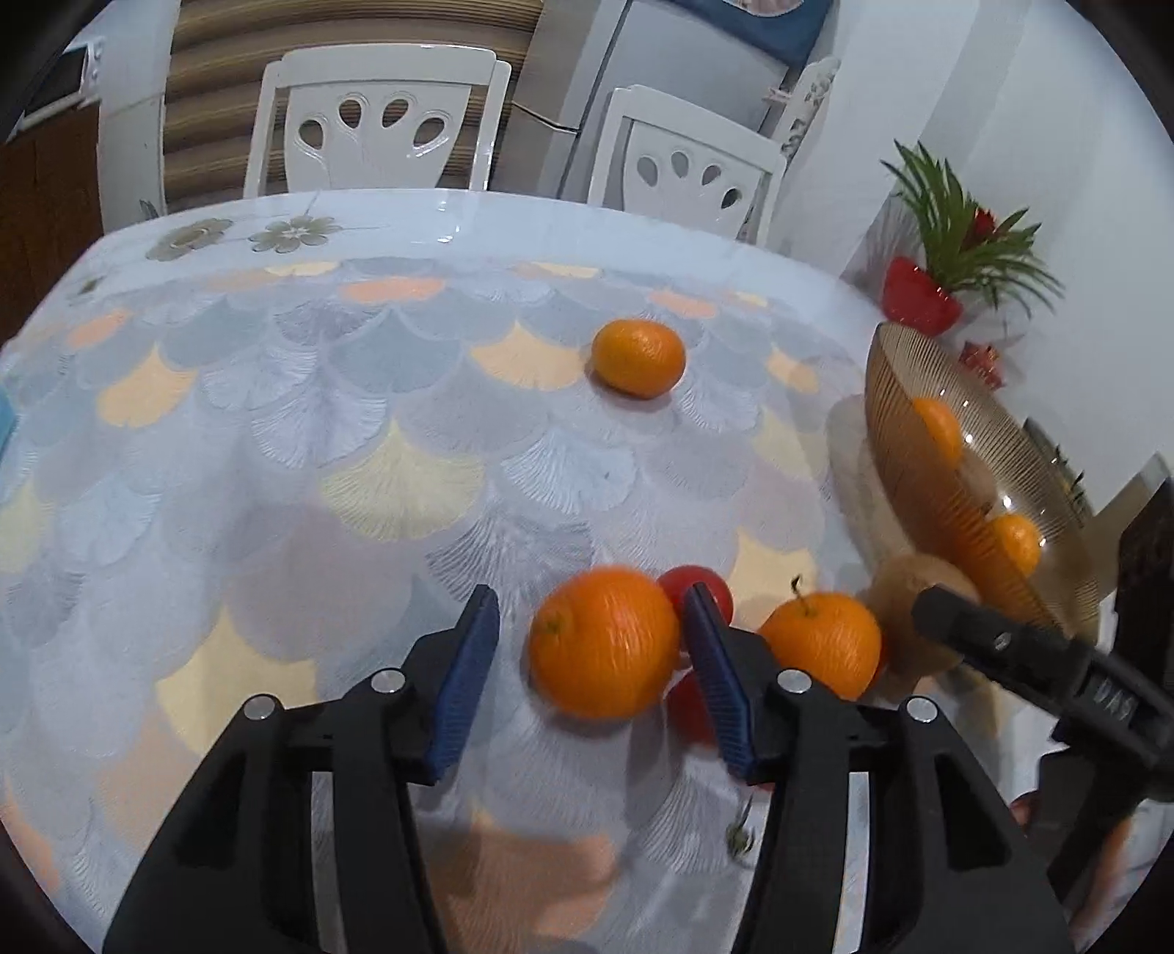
**Question:** Using the large orange at (605,637) as the anchor, say whether the kiwi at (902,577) is right or left of it in the image.
A. right
B. left
**Answer:** A.

**Question:** Keeping the large orange at (605,637) where it is, which way must the big orange at (821,634) be moved to reach it, right or left?
A. left
B. right
**Answer:** A.

**Question:** Given a 0.08 metres finger opening, is the large orange at (605,637) too wide?
A. No
B. Yes
**Answer:** A.

**Question:** If the robot picked up the large orange at (605,637) and carried it to the kiwi, would that object end up farther from the camera or closer to it than where it started?
A. farther
B. closer
**Answer:** A.

